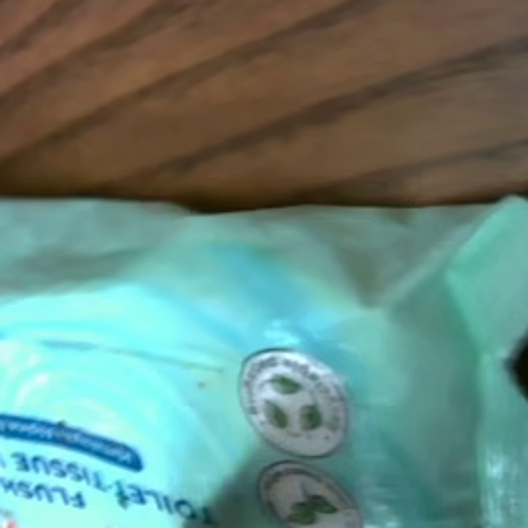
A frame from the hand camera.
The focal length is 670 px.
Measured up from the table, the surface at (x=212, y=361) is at 2.1 cm.
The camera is 7.3 cm above the table.
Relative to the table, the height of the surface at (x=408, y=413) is 1.7 cm.
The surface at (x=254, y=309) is 1.9 cm above the table.
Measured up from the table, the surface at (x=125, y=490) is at 2.2 cm.
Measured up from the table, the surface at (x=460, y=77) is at 0.0 cm.
